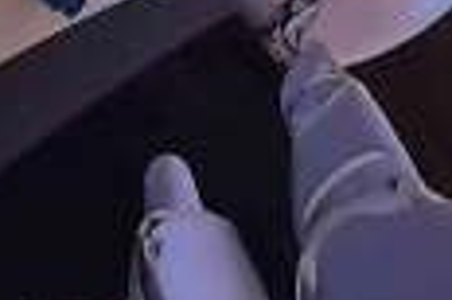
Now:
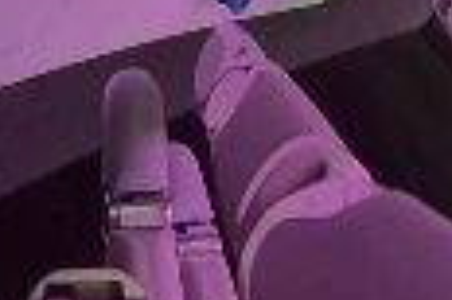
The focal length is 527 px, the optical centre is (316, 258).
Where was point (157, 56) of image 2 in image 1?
out of view
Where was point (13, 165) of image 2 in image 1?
out of view
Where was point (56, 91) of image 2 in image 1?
out of view
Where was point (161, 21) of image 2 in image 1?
out of view
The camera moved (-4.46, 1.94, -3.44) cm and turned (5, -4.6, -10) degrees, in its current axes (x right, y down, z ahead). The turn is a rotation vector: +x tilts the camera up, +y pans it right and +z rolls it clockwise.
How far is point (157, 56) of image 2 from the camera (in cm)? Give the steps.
Match in image 1: out of view, so can't triangulate
Estimated depth ~ 32.6 cm
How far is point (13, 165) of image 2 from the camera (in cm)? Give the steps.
Match in image 1: out of view, so can't triangulate
Estimated depth ~ 28.8 cm
